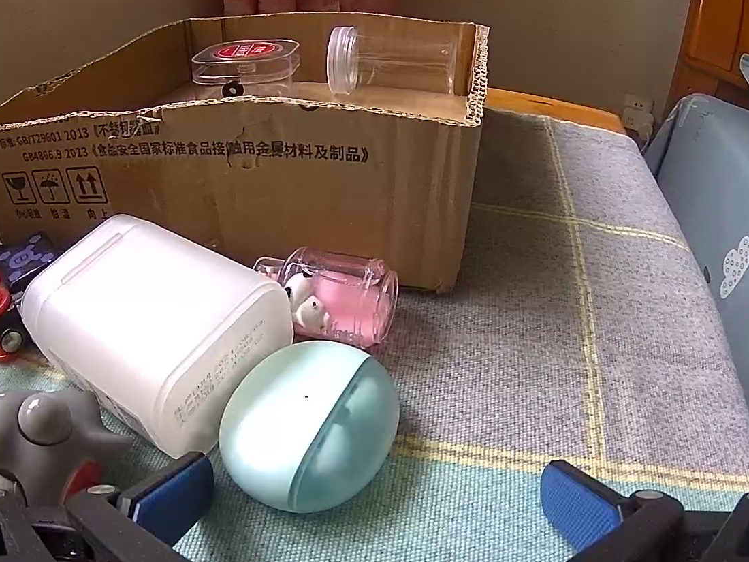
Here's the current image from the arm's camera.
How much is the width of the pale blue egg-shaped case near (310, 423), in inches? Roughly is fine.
The pale blue egg-shaped case near (310, 423): about 2 in.
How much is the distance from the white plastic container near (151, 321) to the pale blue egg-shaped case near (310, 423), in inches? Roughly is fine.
Around 2 in, point to point.
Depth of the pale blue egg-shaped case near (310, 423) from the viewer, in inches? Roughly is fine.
Roughly 5 in.
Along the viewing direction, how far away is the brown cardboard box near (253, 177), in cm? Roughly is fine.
The camera is 18 cm from the brown cardboard box near (253, 177).
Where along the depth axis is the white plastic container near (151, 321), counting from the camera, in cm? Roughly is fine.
Maybe 14 cm.
